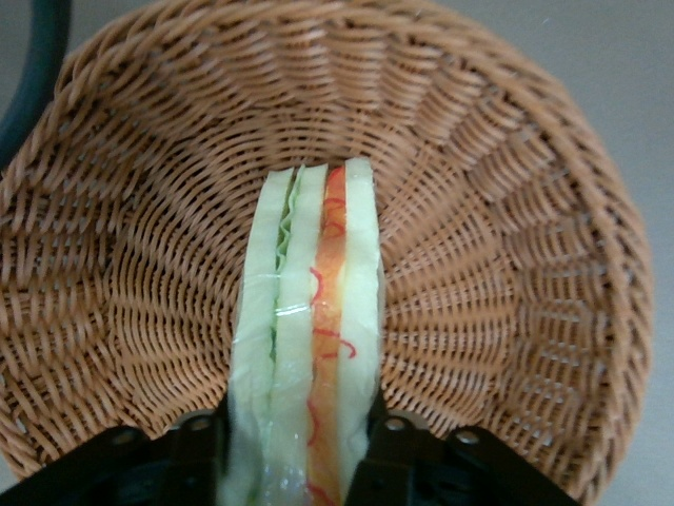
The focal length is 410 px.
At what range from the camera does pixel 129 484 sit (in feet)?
0.334

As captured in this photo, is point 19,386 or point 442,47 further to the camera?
point 19,386

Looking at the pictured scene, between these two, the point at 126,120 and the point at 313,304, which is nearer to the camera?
the point at 313,304

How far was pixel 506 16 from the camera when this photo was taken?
19.5 centimetres

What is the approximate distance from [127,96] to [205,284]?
0.309 feet

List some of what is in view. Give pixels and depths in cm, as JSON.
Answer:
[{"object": "sandwich", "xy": [306, 327], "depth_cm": 13.8}]

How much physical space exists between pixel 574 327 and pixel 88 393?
0.243 metres

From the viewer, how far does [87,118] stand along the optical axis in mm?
171

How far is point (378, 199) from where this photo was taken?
19.9 cm

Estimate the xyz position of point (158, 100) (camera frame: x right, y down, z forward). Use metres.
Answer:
(-0.080, -0.069, 0.178)

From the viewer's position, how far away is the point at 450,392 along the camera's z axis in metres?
0.217

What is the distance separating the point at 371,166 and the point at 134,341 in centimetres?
15.7

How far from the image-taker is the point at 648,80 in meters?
0.198

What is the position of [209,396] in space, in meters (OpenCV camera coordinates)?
(-0.072, 0.076, 0.225)

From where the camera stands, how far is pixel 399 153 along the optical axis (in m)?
0.194

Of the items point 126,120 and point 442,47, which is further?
point 126,120

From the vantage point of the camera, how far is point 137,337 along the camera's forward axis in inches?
8.68
